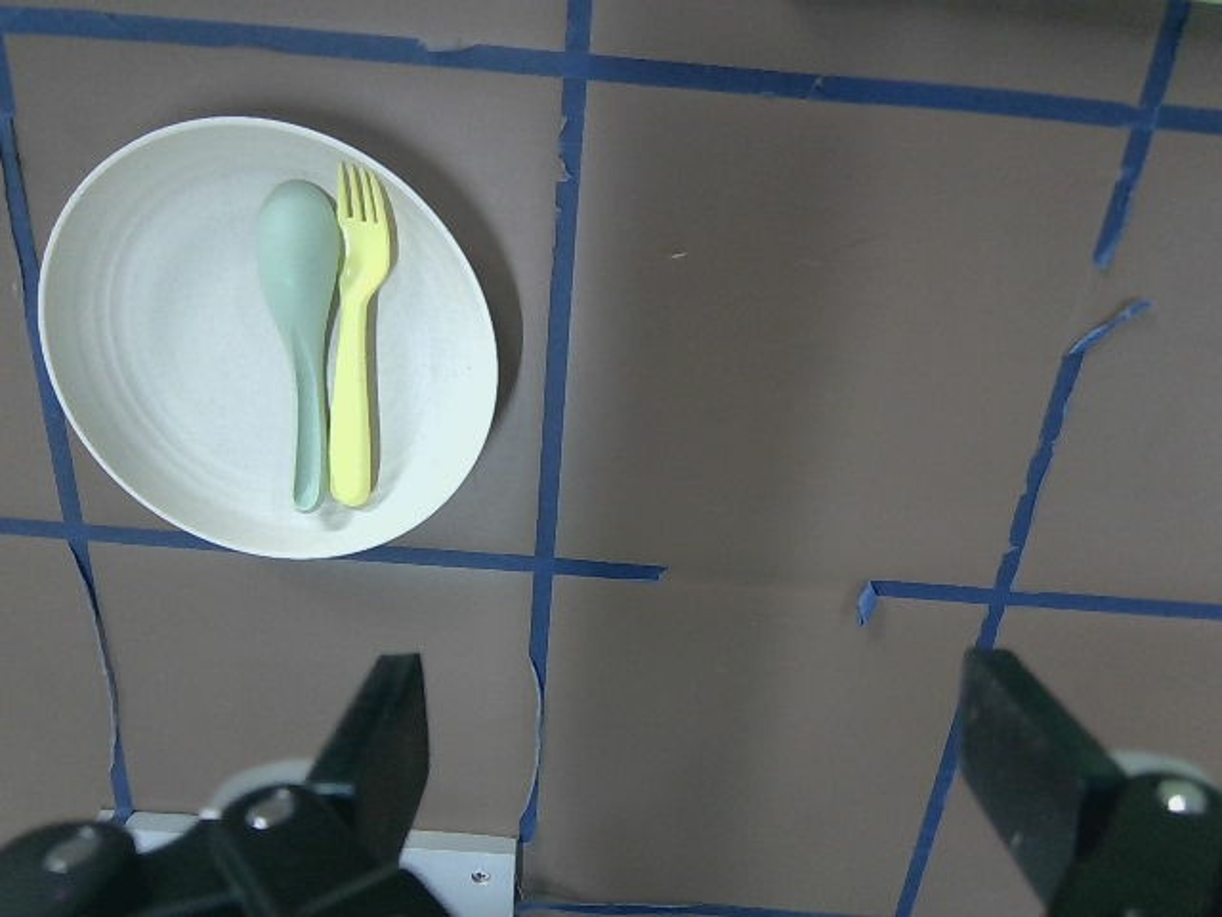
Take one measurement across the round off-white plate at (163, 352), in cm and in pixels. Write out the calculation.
Physical span ≈ 19.7 cm
Opposite edges: (97, 168), (436, 507)
Span in pixels = sqrt((436 - 97)^2 + (507 - 168)^2) = 479 px
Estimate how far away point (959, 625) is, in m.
0.474
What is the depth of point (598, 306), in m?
0.406
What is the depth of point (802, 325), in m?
0.409
